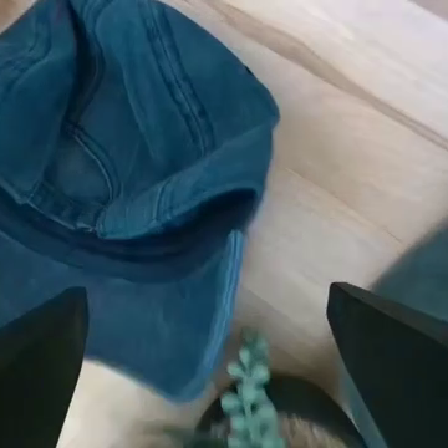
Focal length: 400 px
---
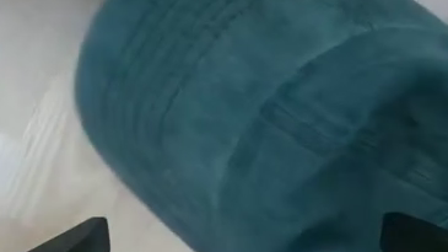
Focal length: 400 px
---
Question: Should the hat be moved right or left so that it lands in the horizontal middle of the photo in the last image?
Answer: left

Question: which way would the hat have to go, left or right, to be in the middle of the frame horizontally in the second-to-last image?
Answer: right

